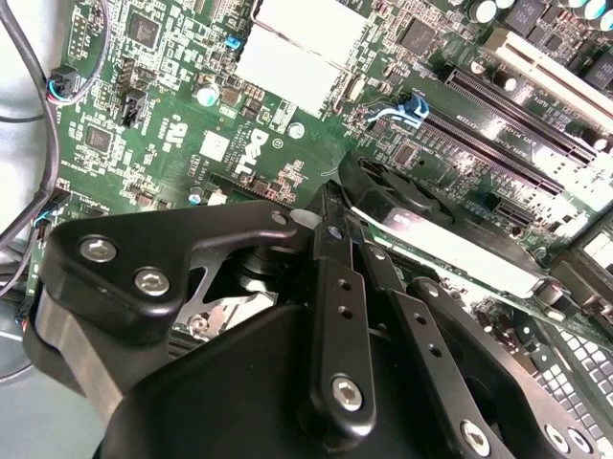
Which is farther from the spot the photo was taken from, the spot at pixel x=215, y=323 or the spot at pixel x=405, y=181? The spot at pixel x=215, y=323
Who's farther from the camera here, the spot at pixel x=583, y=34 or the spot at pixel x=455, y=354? The spot at pixel x=583, y=34
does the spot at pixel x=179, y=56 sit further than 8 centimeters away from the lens Yes
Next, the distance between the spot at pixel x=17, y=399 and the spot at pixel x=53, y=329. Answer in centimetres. About 22 centimeters
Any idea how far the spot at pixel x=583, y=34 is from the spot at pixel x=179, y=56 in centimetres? About 18 centimeters
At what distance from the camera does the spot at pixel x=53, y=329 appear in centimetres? About 7 centimeters
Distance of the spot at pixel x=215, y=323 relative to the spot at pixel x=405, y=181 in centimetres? About 15 centimeters
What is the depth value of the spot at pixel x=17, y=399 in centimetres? About 23 centimeters
